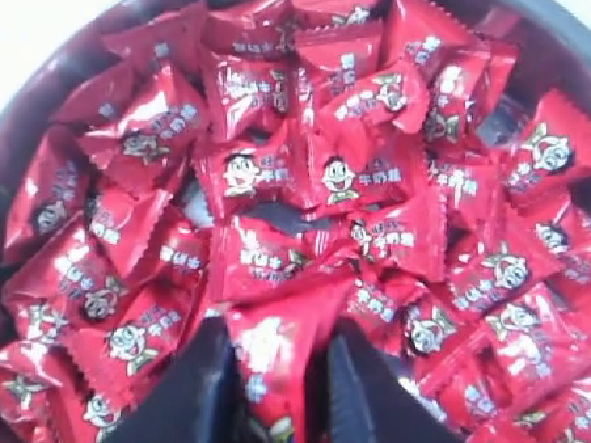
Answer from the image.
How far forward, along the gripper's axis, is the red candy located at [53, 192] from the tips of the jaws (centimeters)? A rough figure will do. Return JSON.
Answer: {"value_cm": 9}
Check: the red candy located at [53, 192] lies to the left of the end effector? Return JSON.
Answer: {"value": true}
